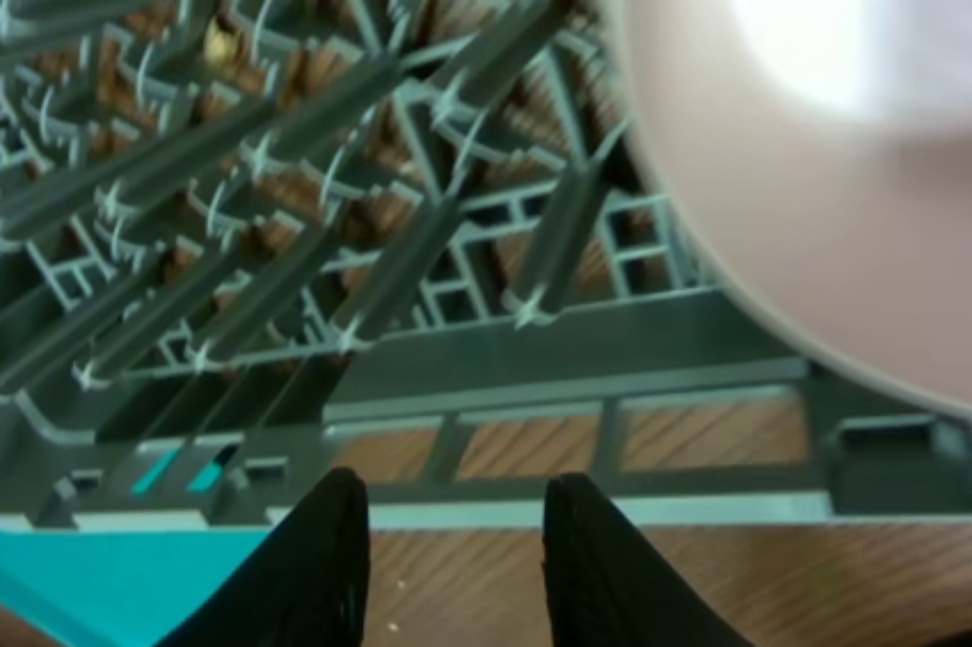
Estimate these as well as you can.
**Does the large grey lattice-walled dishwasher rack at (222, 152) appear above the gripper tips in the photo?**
yes

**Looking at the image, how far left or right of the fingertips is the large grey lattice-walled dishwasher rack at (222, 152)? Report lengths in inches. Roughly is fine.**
3 to the left

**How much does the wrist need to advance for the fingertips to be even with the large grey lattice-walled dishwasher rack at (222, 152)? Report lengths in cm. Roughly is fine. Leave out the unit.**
19

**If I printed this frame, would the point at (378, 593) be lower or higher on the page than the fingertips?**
lower

